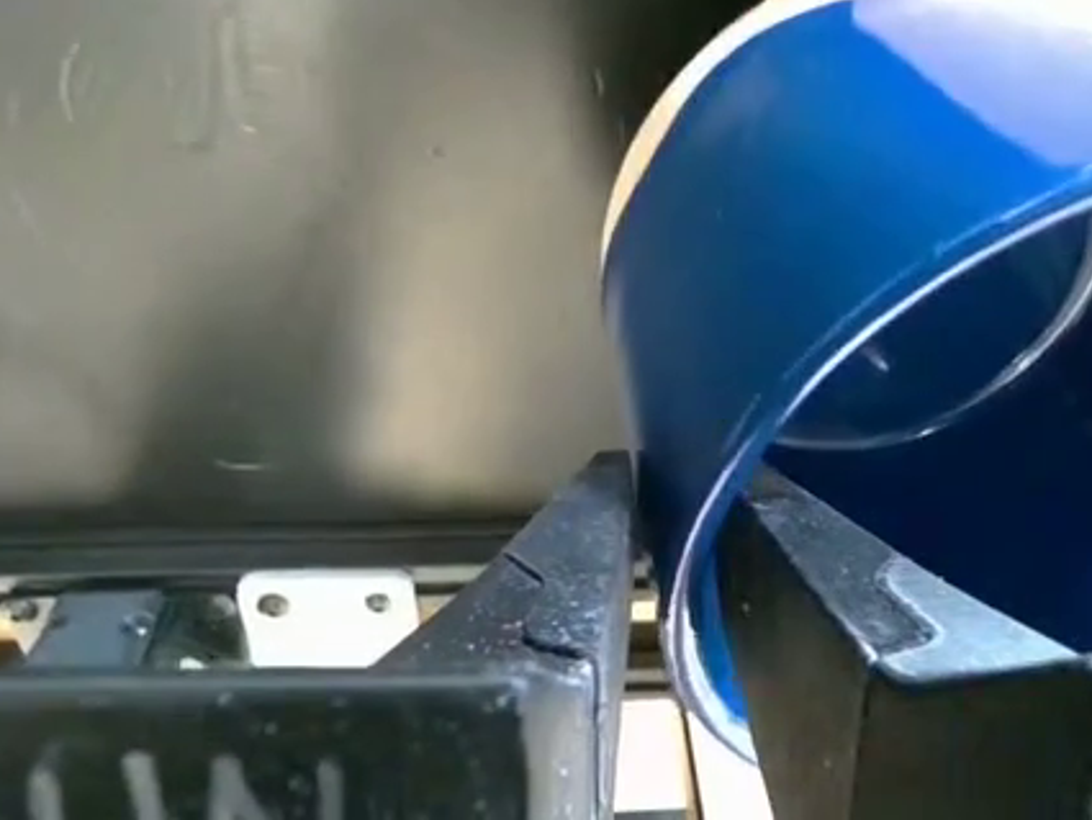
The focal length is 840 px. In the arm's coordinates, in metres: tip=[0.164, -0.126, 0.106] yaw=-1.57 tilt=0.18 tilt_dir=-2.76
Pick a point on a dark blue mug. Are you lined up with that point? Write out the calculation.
Dark blue mug: pixel (923, 230)
Going straight down, the gripper lands at: (694, 501)
Offset right in the image ≈ 0.018 m
Offset up in the image ≈ 0.043 m
Image right, in the arm's axes = (cos(yaw), sin(yaw)) = (cos(-1.57), sin(-1.57)) = (0.001, -1.000)
Image up, in the arm's axes = (-sin(yaw), cos(yaw)) = (1.000, 0.001)
Move = offset right × image right + offset up × image up = 0.018 × (0.001, -1.000) + 0.043 × (1.000, 0.001) = (0.043, -0.018) m
Target = tip + move = (0.164, -0.126) + (0.043, -0.018) = (0.207, -0.144) m
Length of the move = √(0.043² + (-0.018)²) = 0.047 m
Lined up (within 0.02 m)? 0.047 ≥ 0.02, so no
